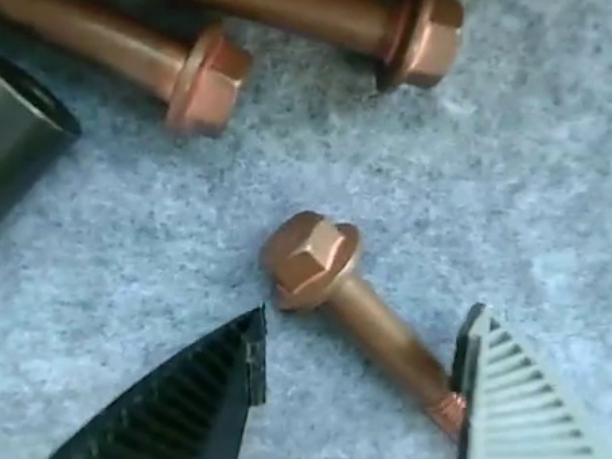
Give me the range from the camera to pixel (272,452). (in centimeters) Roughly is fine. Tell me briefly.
Pixel (272,452) sits about 13 cm away.
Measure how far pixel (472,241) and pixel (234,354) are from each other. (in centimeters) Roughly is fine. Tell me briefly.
approx 5 cm
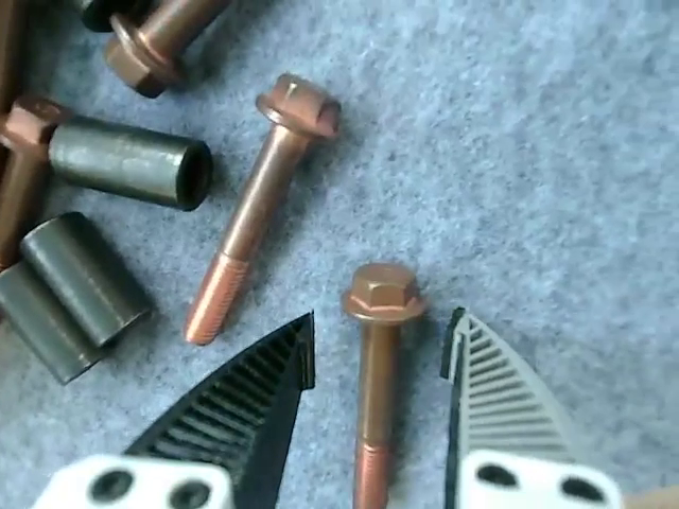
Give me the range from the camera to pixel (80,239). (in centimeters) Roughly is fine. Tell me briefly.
Pixel (80,239) sits about 12 cm away.
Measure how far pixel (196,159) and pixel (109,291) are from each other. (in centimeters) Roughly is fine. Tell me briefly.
approx 4 cm
